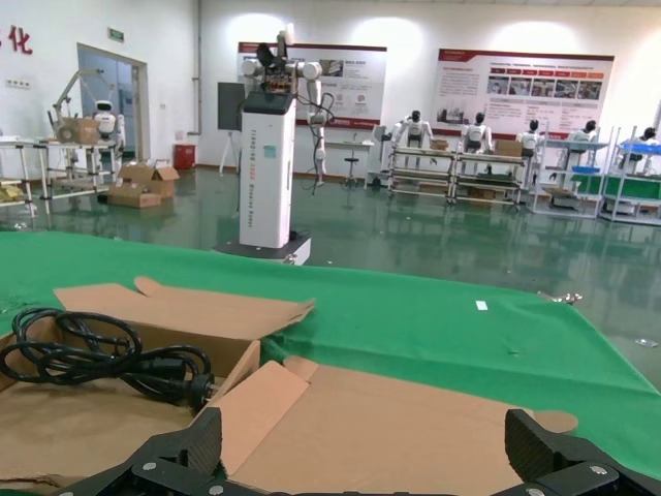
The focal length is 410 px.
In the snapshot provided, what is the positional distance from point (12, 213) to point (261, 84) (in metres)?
3.234

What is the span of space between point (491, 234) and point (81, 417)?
14.861 ft

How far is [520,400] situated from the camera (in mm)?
448

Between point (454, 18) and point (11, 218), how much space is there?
6.141 m

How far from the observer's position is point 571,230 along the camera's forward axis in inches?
188.59

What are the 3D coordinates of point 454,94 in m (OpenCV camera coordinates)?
(1.863, -2.377, 6.140)

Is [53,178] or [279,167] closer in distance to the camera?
[279,167]

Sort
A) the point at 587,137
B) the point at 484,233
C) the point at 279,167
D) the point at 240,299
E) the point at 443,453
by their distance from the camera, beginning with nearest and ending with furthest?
the point at 443,453, the point at 240,299, the point at 279,167, the point at 484,233, the point at 587,137

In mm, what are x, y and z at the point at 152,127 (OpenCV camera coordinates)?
(-2847, -1940, 6349)

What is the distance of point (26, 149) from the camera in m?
4.428

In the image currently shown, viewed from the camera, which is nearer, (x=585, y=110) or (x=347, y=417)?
(x=347, y=417)

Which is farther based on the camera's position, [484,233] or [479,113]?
[479,113]

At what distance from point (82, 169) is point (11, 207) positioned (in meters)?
1.026

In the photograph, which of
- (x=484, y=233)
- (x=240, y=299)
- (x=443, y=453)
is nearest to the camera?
(x=443, y=453)

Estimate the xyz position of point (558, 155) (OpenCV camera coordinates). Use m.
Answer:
(3.231, -1.361, 5.751)

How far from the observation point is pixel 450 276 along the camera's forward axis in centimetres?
318.1

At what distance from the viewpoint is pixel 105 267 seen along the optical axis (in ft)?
2.513

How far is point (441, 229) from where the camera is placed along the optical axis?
14.777ft

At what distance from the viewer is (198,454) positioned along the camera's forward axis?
130 mm

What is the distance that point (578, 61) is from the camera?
5.695m

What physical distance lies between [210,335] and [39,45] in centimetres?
594.5

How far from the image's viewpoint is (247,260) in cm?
83.2

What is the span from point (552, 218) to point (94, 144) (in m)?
5.756
